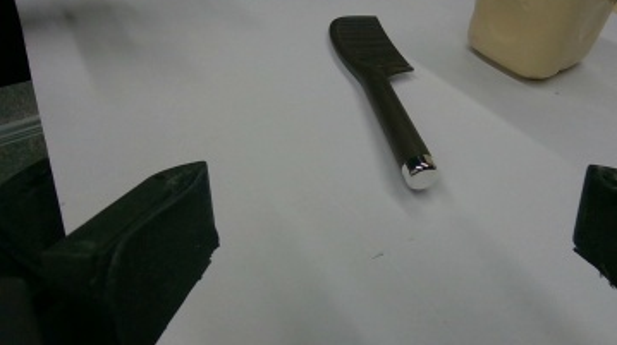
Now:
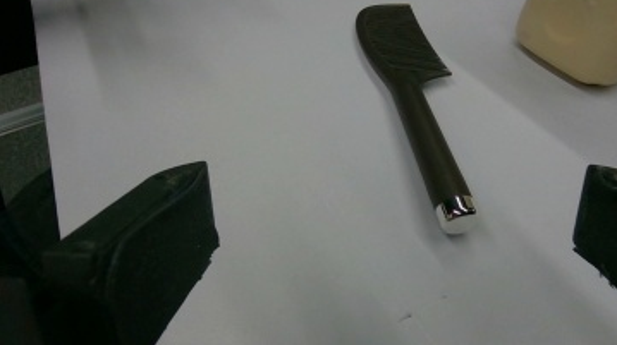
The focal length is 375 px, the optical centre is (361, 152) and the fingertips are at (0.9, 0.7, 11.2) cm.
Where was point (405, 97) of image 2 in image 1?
[374, 85]
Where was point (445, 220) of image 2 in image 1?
[410, 176]
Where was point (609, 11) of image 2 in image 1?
[538, 13]
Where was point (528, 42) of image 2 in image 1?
[478, 44]
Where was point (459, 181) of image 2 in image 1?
[420, 144]
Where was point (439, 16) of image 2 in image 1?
[403, 26]
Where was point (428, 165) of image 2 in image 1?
[394, 134]
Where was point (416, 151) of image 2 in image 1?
[384, 126]
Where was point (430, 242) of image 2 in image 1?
[397, 198]
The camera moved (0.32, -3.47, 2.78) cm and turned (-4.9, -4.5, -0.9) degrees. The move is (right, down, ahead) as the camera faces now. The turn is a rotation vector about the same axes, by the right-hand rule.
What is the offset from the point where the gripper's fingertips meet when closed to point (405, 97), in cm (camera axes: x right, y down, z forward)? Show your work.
In image 1: (374, 85)
Lens distortion: small
Without the rotation = (374, 85) rotated by (4.9, 4.5, 0.9) degrees = (406, 51)
Disparity in y = 51 - 97 = -46 px
Pixels from centre = 51 - 152 = -101 px
Depth = (focal length · move down - pixels from centre · move ahead) / disparity = (375 · (-3.47) - (-101) · 2.78) / (-46) = (-1301.25 - (-280.78)) / (-46) = -1020.47 / (-46) = 22.2 cm
Right of the camera = (x - centre x) · depth / focal length = (405 - 361) · 22.2 / 375 = 2.6 cm
Down from the camera = (y - centre y) · depth / focal length = (97 - 152) · 22.2 / 375 = -3.3 cm
From the fingertips = (right, down, depth) - fingertips = (2.6, -3.3, 22.2) - (0.9, 0.7, 11.2) = (1.7, -4.0, 11.0) cm
Between the fingers? no
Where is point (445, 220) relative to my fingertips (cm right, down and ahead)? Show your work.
In image 1: (410, 176)
Lens distortion: small
Without the rotation = (410, 176) rotated by (4.9, 4.5, 0.9) degrees = (440, 145)
Disparity in y = 145 - 220 = -75 px
Pixels from centre = 145 - 152 = -7 px
Depth = (focal length · move down - pixels from centre · move ahead) / disparity = (375 · (-3.47) - (-7) · 2.78) / (-75) = (-1301.25 - (-19.46)) / (-75) = -1281.79 / (-75) = 17.1 cm
Right of the camera = (x - centre x) · depth / focal length = (445 - 361) · 17.1 / 375 = 3.8 cm
Down from the camera = (y - centre y) · depth / focal length = (220 - 152) · 17.1 / 375 = 3.1 cm
From the fingertips = (right, down, depth) - fingertips = (3.8, 3.1, 17.1) - (0.9, 0.7, 11.2) = (2.9, 2.4, 5.9) cm
Between the fingers? no
